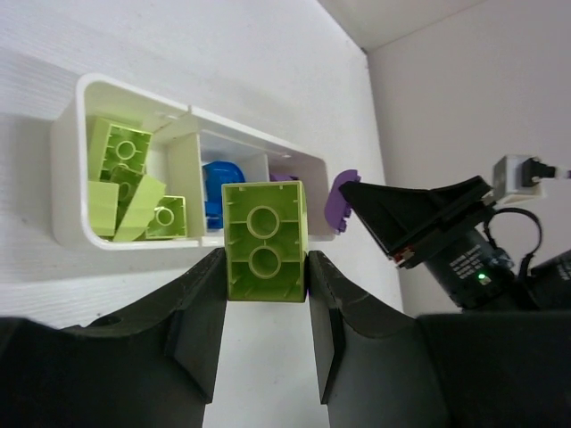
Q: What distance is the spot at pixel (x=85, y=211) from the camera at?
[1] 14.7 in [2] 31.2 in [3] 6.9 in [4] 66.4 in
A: [3] 6.9 in
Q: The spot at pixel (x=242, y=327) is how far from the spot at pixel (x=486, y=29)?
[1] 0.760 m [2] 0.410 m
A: [1] 0.760 m
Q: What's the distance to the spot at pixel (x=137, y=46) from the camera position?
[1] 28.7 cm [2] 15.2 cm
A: [1] 28.7 cm
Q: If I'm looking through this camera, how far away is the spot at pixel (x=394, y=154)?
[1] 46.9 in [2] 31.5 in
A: [2] 31.5 in
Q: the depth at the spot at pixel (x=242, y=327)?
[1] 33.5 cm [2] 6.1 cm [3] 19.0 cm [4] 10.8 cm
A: [1] 33.5 cm
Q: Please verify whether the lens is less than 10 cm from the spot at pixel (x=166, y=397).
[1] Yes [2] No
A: [1] Yes
